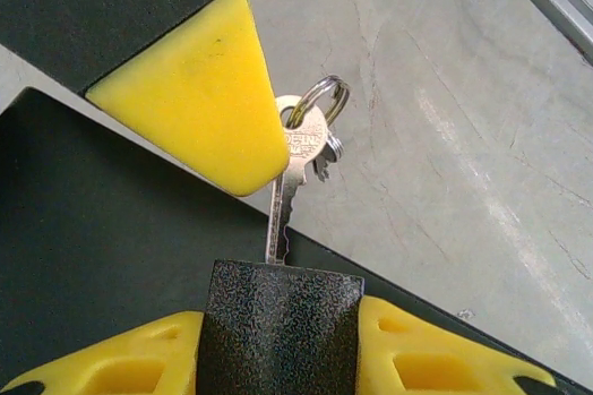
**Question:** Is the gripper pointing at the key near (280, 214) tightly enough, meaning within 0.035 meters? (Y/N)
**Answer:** Y

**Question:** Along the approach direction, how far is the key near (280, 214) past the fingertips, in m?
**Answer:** I'd say 0.022 meters.

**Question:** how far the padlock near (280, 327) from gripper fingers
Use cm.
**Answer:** It measures 0.8 centimeters.

